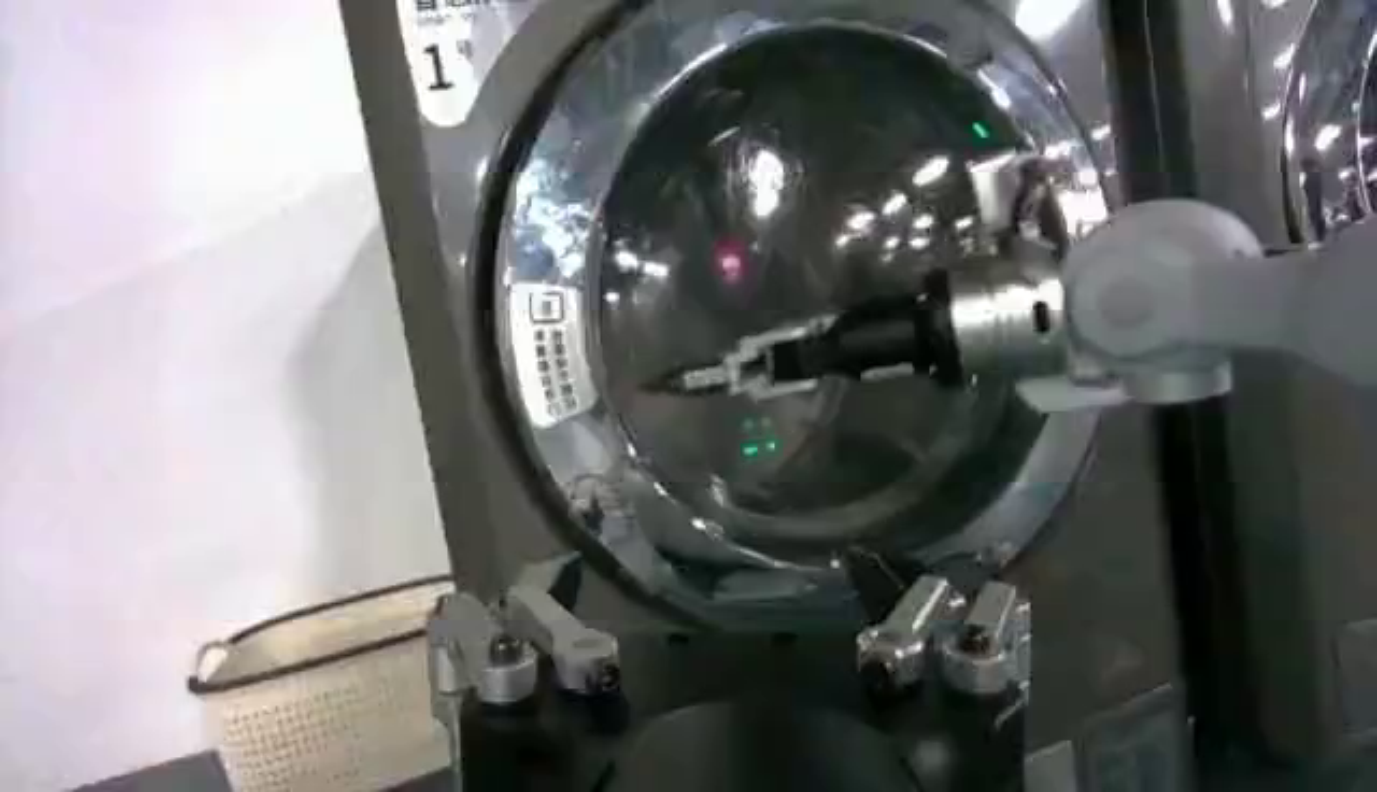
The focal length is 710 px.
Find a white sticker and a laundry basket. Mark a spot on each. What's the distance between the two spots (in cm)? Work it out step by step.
White sticker: at (543, 308), depth: about 54.4 cm
Laundry basket: at (313, 689), depth: about 83.6 cm
Offset in the image plane: about 53.0 cm
Depth offset = 83.6 - 54.4 = 29.2 cm
Distance = sqrt(offset in the image plane^2 + depth offset^2) = sqrt(53.0^2 + 29.2^2) = 60.5 cm
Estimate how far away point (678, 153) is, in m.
0.569
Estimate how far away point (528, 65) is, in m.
0.541
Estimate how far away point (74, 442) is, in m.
1.146
